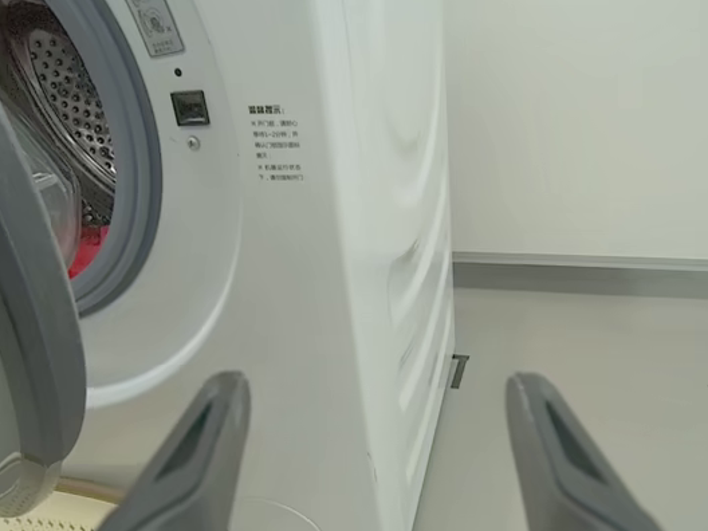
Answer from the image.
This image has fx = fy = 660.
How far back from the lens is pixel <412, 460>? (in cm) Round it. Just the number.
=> 64
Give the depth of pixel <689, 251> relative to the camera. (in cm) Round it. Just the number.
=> 98
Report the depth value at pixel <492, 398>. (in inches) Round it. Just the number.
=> 34
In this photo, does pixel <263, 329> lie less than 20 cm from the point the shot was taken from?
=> Nope.
